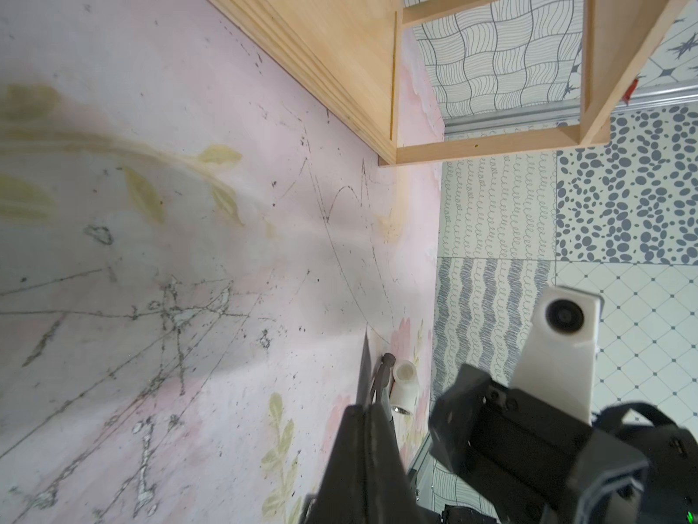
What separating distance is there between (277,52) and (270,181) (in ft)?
0.233

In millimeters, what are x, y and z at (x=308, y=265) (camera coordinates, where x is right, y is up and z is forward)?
(-33, -2, 244)

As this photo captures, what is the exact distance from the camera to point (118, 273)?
127 mm

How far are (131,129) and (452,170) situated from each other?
0.790 meters

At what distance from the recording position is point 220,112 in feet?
0.543

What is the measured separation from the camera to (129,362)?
0.133m

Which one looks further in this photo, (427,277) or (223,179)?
(427,277)

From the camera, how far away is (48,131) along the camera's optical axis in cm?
10.7

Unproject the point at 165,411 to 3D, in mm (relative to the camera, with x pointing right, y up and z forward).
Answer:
(-88, -67, 148)

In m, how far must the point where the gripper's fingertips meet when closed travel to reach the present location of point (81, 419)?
0.110

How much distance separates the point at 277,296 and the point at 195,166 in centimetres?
9.5

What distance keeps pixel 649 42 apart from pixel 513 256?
0.623 meters

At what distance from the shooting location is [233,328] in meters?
0.181

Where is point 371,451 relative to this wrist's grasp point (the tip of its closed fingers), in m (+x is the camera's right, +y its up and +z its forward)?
(0.001, 0.004, -0.022)

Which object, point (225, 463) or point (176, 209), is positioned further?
point (225, 463)

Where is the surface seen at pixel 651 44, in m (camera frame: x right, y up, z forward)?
(0.157, 0.105, 0.142)

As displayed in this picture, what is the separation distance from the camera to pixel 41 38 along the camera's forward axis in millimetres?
103

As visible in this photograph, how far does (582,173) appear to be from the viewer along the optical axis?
65.2cm

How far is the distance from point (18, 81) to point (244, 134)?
0.094m

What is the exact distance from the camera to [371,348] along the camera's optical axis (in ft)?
1.217

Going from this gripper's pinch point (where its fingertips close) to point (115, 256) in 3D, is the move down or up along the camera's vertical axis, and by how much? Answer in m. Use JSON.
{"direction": "up", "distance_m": 0.051}

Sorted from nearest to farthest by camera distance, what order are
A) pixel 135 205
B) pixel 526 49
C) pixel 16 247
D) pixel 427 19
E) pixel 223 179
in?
pixel 16 247 < pixel 135 205 < pixel 223 179 < pixel 427 19 < pixel 526 49

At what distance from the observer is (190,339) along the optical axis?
15.7 cm

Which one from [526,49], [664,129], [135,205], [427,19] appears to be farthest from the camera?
[664,129]

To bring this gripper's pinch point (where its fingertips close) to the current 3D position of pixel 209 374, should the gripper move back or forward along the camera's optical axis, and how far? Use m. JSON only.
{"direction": "forward", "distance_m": 0.072}

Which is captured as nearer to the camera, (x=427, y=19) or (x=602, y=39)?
(x=602, y=39)

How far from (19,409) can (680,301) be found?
2.911ft
